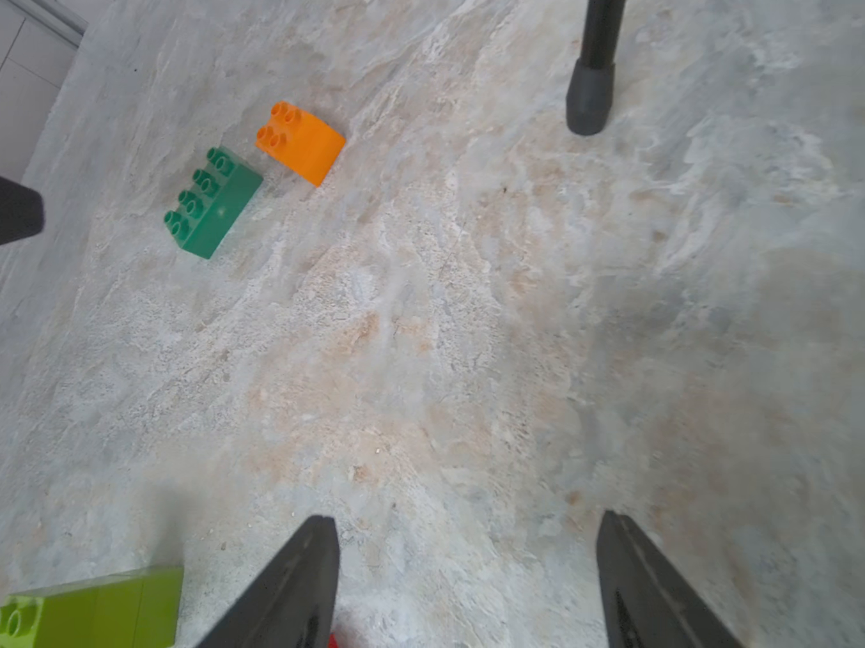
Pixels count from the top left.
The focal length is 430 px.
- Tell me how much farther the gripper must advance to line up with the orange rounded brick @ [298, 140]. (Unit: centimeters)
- 19.4 centimeters along the approach axis.
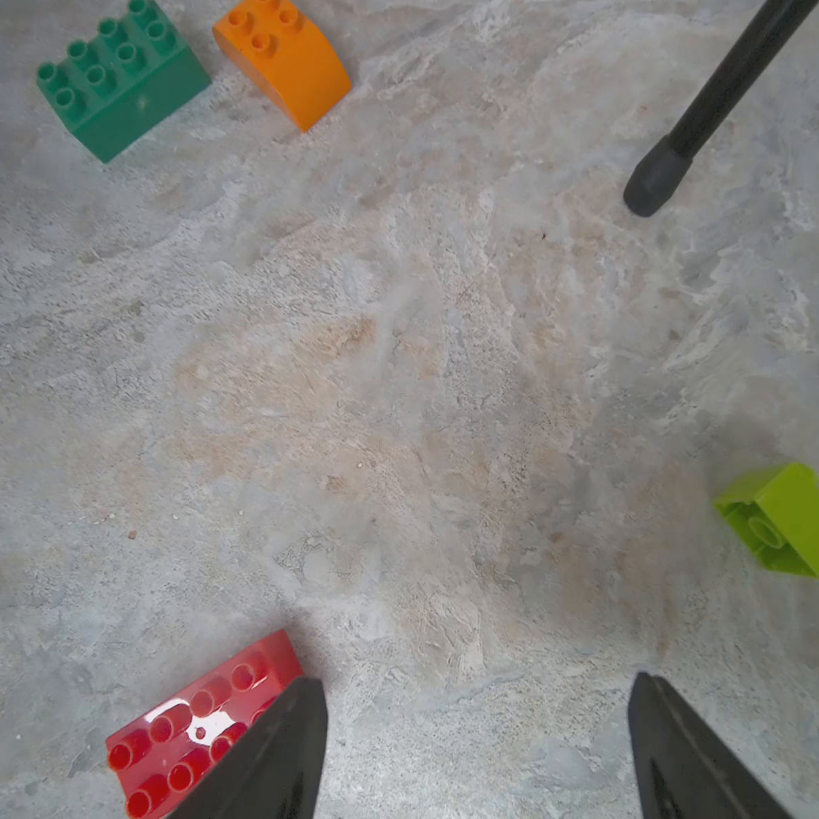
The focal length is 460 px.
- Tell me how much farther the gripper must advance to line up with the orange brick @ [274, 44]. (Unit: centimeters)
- 19.1 centimeters along the approach axis.
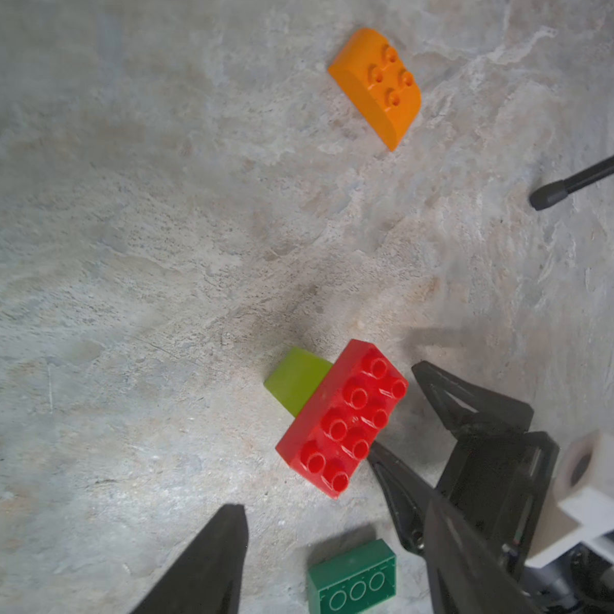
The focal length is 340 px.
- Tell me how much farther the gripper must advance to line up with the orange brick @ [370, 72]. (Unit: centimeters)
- 17.9 centimeters along the approach axis.
